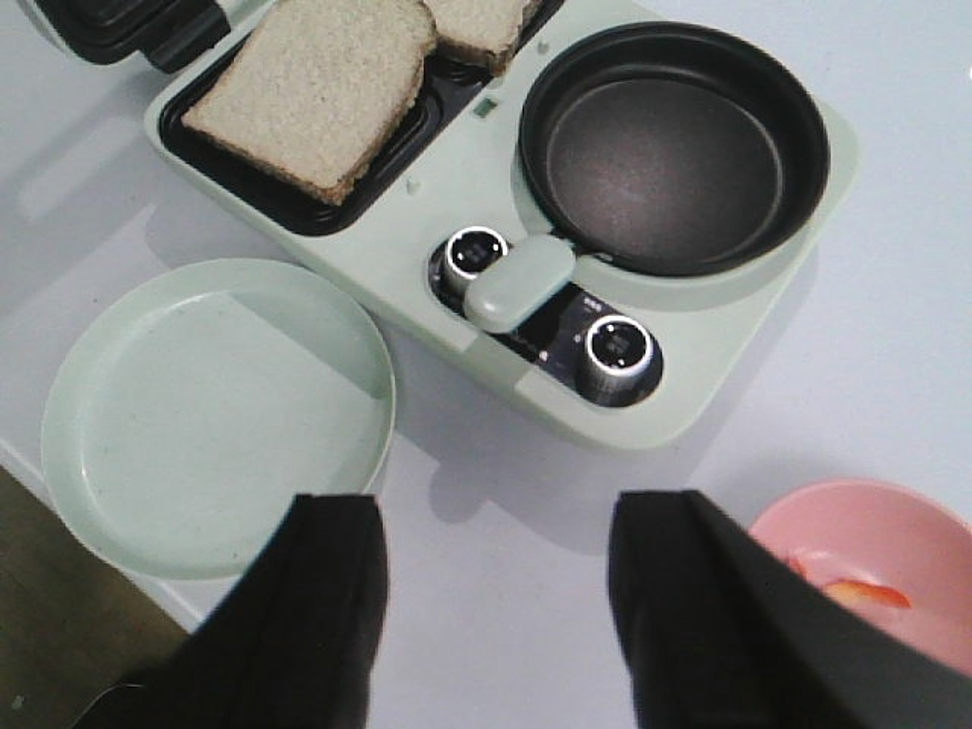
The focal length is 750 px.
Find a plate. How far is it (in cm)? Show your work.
Position in the image: (211, 410)
Opposite edges: (58, 511), (371, 318)
Apparent size = √((371 - 58)² + (511 - 318)²) = 368 px
True size ≈ 18.5 cm
Depth = focal length × true size / apparent size = 750 × 18.5 / 368 = 37.7 cm
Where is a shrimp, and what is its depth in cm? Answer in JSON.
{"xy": [857, 591], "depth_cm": 37.1}
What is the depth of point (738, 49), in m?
0.426
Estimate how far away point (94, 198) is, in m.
0.477
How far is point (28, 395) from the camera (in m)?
0.424
